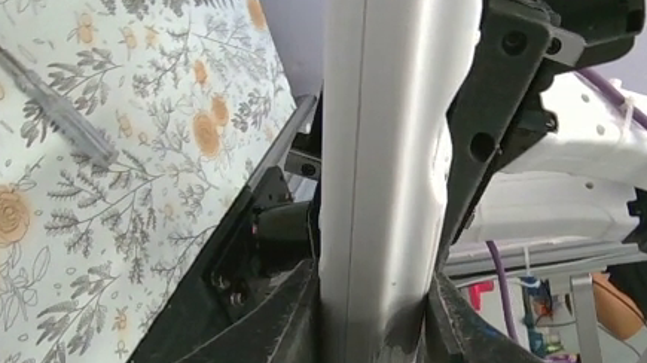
Q: For this image, determine the depth of the floral table cover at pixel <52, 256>. Give it in centimeters.
A: 31.1 cm
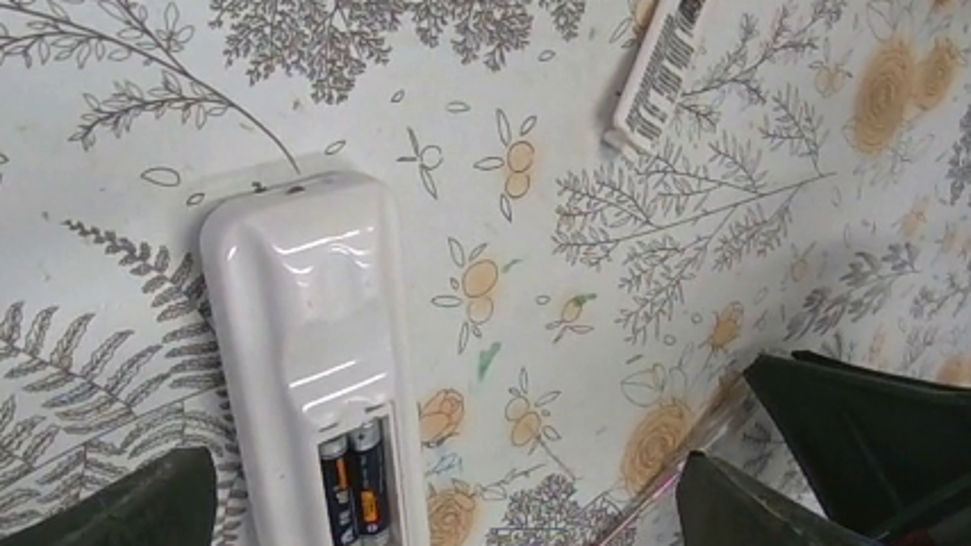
Q: For this image, determine the depth of the slim metallic battery at pixel <333, 449>. Give it in centimeters.
A: 22.6 cm
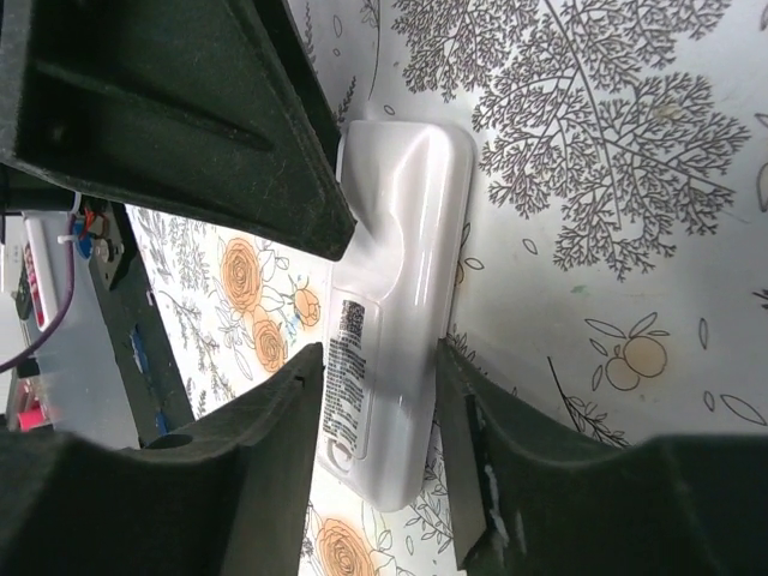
Q: For this image, determine the depth of the floral table cover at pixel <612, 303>. Give it in centimeters.
A: 11.9 cm
